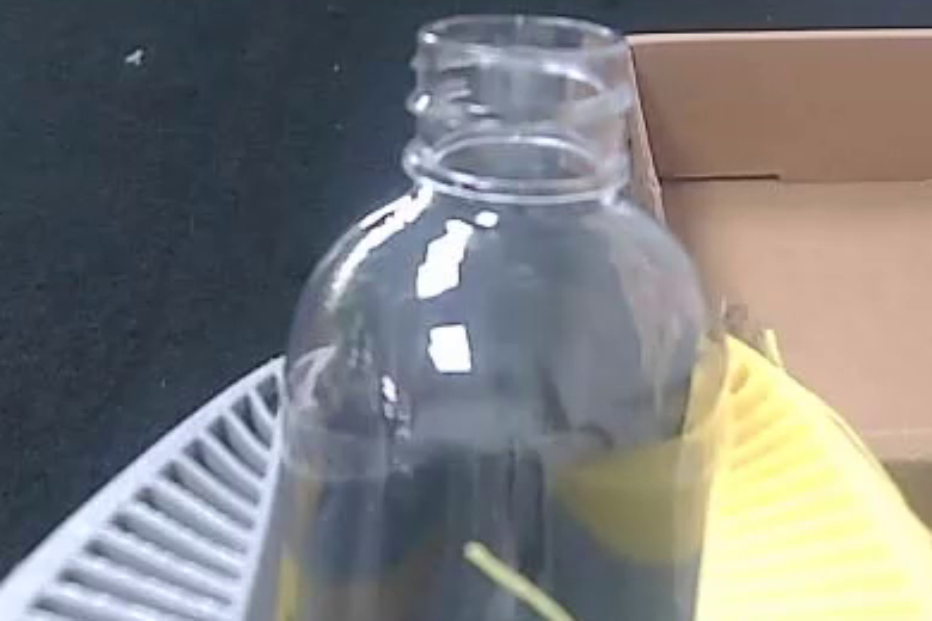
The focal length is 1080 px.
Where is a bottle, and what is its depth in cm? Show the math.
Position in the image: (505, 361)
Endpoints: (287, 383), (720, 383)
Apparent span = 720 - 287 = 433 px
Physical span ≈ 4.0 cm
Distance from the camera = focal length · physical span / apparent span = 1080 · 4.0 / 433 = 10.0 cm
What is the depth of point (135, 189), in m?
0.462
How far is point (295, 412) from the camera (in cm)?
10.1
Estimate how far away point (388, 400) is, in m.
0.092
